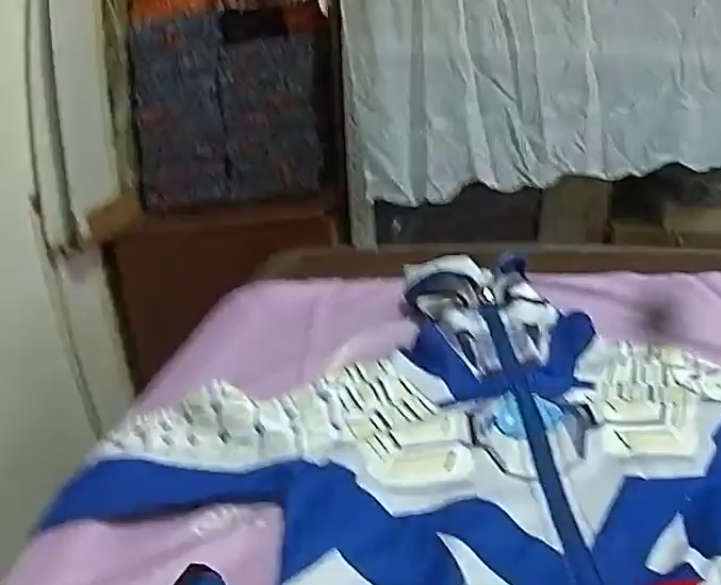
The spot at pixel (162, 251) to the spot at pixel (5, 351), how far, in cm? No need to be exact. Say it as you would aloud.
Answer: Forty-seven centimetres.
Can you tell if the spot at pixel (38, 504) is more than 200 centimetres away from the camera? (Y/N)
Answer: N.
In this image, is the spot at pixel (5, 351) over 200 centimetres away from the camera? (Y/N)
Answer: N.
